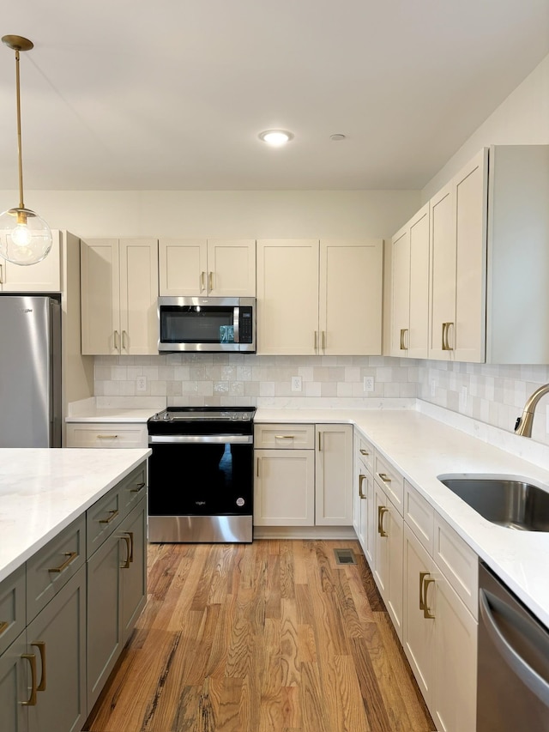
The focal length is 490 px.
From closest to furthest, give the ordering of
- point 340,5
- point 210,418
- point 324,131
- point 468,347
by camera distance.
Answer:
point 340,5, point 468,347, point 324,131, point 210,418

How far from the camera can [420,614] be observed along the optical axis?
1845mm

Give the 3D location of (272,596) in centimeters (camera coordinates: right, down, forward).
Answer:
(-1, 131, 279)

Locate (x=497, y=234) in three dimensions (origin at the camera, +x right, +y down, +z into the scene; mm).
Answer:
(888, -521, 1957)

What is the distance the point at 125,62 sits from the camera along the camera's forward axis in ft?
7.11

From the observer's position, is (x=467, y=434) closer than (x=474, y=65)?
No

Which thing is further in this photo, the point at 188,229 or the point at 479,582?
the point at 188,229

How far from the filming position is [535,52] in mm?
2062

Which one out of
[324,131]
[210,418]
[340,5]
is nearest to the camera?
[340,5]

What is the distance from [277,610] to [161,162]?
289cm

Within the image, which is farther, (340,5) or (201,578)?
(201,578)

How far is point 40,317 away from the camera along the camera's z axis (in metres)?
3.28

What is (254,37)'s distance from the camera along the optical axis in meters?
1.98

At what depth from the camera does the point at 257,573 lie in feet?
10.1

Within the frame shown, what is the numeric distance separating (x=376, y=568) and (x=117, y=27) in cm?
283

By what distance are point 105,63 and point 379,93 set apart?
4.23 ft

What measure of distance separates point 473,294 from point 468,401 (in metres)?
1.12

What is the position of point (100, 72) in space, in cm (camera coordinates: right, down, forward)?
(-79, -134, 225)

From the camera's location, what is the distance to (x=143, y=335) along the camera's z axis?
3.77 metres

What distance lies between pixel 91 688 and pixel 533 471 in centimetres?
188

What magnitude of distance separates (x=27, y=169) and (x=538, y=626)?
3.88m

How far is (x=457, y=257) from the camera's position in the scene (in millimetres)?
2264

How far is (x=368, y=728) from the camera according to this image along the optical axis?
1810 mm
